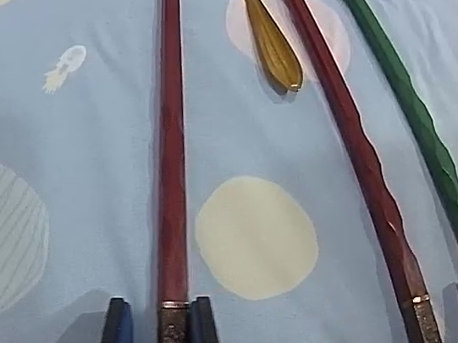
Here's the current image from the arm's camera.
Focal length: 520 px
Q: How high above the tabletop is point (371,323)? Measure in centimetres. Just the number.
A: 0.0
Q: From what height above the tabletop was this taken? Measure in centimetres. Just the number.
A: 12.9
